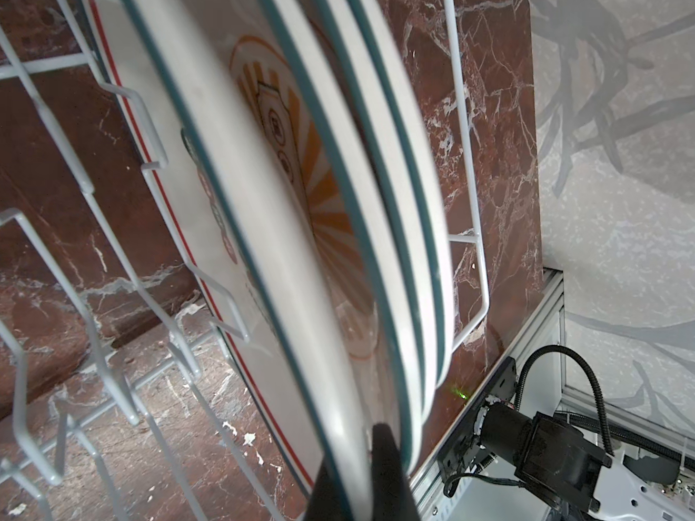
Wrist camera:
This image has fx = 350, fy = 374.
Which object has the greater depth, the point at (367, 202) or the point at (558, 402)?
point at (558, 402)

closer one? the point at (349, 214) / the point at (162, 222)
point at (349, 214)

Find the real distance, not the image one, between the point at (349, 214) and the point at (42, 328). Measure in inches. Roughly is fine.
8

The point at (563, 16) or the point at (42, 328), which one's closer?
point at (42, 328)

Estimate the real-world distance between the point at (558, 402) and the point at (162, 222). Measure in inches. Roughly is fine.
34

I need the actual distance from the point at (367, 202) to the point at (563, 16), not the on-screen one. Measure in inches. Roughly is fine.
24

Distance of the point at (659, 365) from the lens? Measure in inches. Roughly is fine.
24

